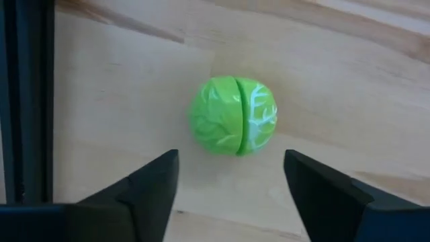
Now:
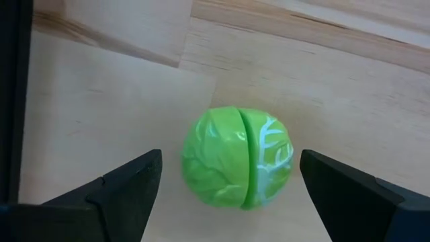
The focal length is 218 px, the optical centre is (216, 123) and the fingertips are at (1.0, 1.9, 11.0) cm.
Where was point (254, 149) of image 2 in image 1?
[247, 108]
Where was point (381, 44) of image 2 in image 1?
[350, 20]
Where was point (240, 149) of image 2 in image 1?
[236, 108]
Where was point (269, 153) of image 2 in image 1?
[258, 111]
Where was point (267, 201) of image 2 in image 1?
[257, 148]
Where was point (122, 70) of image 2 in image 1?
[135, 46]
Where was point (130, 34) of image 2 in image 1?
[141, 14]
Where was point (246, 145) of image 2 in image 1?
[241, 105]
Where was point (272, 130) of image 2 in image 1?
[260, 94]
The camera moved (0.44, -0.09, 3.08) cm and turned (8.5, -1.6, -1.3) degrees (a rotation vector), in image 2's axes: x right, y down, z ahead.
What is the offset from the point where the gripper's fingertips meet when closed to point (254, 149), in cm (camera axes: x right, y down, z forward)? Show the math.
Match in image 1: (247, 108)
Lens distortion: small
Without the rotation = (247, 108) rotated by (-8.5, 1.6, 1.3) degrees = (253, 141)
Shift in y = 141 − 149 = -8 px, too small to triangulate
Depth ≈ 9.4 cm
Right of the camera = (x − centre x) × depth ÷ focal length = (254 − 216) × 9.4 ÷ 218 = 1.6 cm
Down from the camera = (y − centre y) × depth ÷ focal length = (149 − 123) × 9.4 ÷ 218 = 1.1 cm
From the fingertips = (right, down, depth) − fingertips = (1.6, 1.1, 9.4) − (1.0, 1.9, 11.0) = (0.6, -0.8, -1.6) cm
Between the fingers? maybe
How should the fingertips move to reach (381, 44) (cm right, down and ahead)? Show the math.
Match in image 1: (350, 20)
Lens distortion: small
Without the rotation = (350, 20) rotated by (-8.5, 1.6, 1.3) degrees = (353, 59)
Shift in x = 353 − 381 = -28 px
Pixels from centre = 353 − 216 = 137 px
Depth = (focal length × move right − pixels from centre × move ahead) ÷ shift = (218 × 0.44 − 137 × 3.08) ÷ (-28) = (95.92 − 421.96) ÷ (-28) = -326.04 ÷ (-28) = 11.6 cm
Right of the camera ≈ 8.9 cm
Down from the camera ≈ -4.3 cm
From the fingertips = (right, down, depth) − fingertips = (8.9, -4.3, 11.6) − (1.0, 1.9, 11.0) = (7.9, -6.2, 0.6) cm
Between the fingers? no
